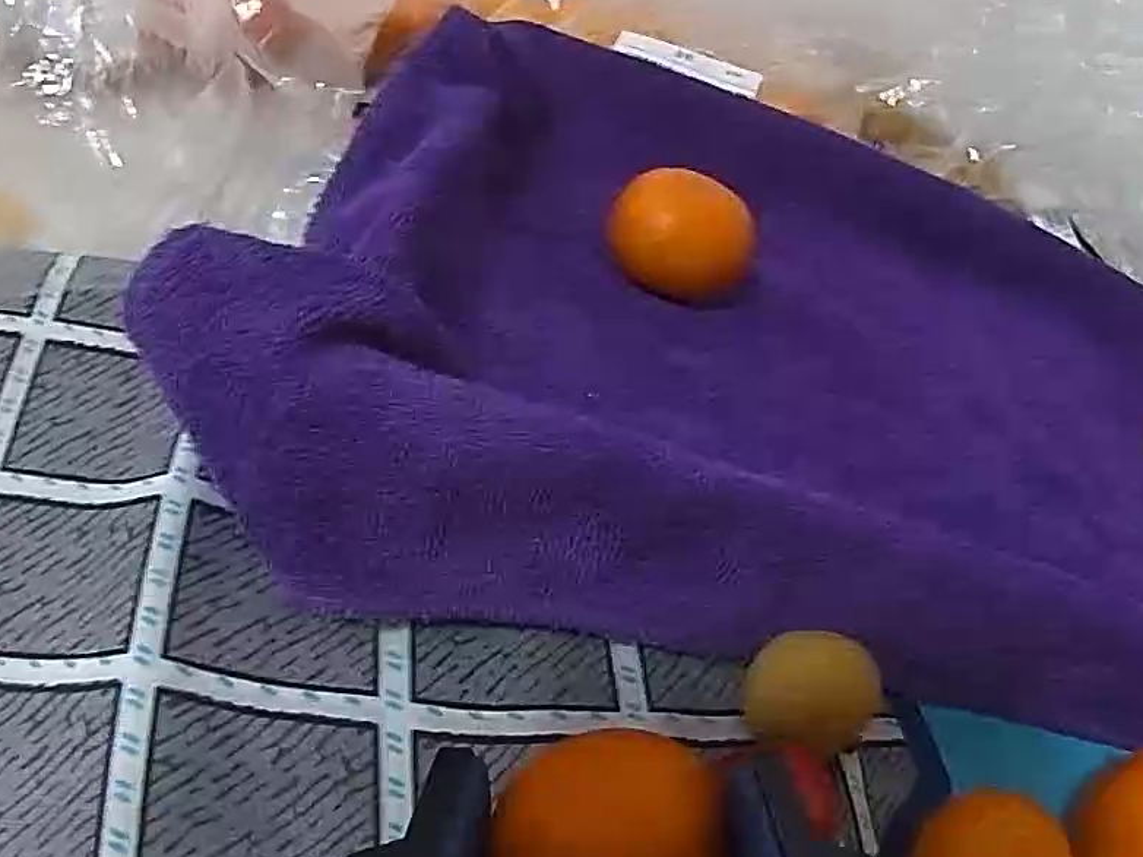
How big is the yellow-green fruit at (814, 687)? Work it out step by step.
Physical span ≈ 2.0 cm
Endpoints: (802, 745), (826, 632)
Apparent span = sqrt((826 - 802)^2 + (745 - 632)^2) = 116 px
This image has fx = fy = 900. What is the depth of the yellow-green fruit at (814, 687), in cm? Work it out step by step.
Distance = focal length * physical span / apparent span = 900 * 2.0 / 116 = 15.5 cm
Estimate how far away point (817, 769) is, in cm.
15.1
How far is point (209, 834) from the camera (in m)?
0.12
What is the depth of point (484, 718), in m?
0.15
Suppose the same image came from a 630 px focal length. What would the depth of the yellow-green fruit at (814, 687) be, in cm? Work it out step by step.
Distance = focal length * physical span / apparent span = 630 * 2.0 / 116 = 10.9 cm
